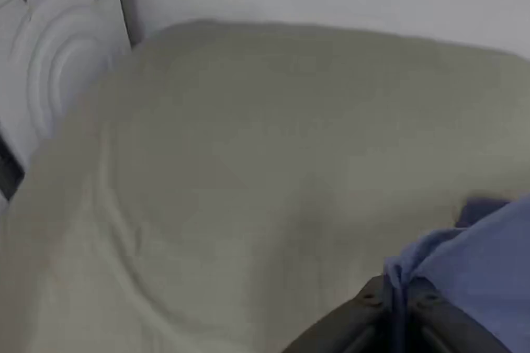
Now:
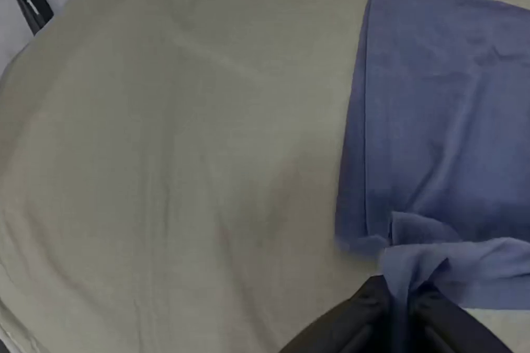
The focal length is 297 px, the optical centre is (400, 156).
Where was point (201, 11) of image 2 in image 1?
[147, 253]
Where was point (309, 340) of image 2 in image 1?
on the gripper
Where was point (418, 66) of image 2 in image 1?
hidden
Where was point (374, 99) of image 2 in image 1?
out of view
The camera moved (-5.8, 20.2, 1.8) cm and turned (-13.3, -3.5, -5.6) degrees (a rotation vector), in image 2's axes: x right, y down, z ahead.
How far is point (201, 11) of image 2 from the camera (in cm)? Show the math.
Match in image 1: (147, 253)
Lens distortion: too large to triangulate
Estimated depth ≈ 28.4 cm
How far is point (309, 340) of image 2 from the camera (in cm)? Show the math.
Match in image 1: it moves with the camera, so can't triangulate
Estimated depth ≈ 6.7 cm
